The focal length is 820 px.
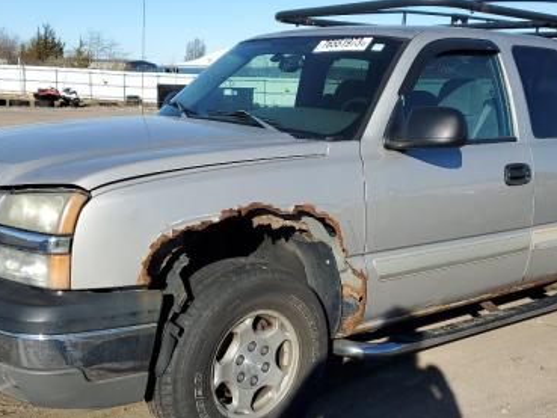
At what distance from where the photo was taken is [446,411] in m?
4.29

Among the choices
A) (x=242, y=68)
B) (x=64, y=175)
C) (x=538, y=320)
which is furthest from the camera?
(x=538, y=320)

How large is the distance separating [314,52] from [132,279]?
1999mm

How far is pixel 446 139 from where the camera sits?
3878mm

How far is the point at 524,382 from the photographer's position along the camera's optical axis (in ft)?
15.5

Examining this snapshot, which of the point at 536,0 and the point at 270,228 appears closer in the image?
the point at 270,228

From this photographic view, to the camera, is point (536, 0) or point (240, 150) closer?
point (240, 150)

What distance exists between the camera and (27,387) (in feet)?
10.4

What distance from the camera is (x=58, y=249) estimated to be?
10.3ft

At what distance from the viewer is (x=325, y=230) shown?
3.84 m

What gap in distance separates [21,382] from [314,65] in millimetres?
2363

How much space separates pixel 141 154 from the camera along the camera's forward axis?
346 centimetres

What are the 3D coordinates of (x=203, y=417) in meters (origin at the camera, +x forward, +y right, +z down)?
(3.51, -0.32, 0.89)

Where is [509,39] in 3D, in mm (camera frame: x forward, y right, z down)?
(4882, 1394, -1020)

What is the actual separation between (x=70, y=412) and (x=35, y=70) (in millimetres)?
61446

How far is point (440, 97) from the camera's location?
4519 mm

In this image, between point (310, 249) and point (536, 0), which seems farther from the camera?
point (536, 0)

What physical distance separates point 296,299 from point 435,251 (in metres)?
0.93

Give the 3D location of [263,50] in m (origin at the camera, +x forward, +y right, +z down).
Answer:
(4.99, -0.09, -0.97)

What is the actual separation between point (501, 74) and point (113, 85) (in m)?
59.3

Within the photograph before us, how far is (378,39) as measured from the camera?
447cm

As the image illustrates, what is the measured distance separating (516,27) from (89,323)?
440 cm

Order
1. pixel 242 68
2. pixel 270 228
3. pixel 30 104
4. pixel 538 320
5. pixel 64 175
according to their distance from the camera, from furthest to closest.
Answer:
pixel 30 104
pixel 538 320
pixel 242 68
pixel 270 228
pixel 64 175
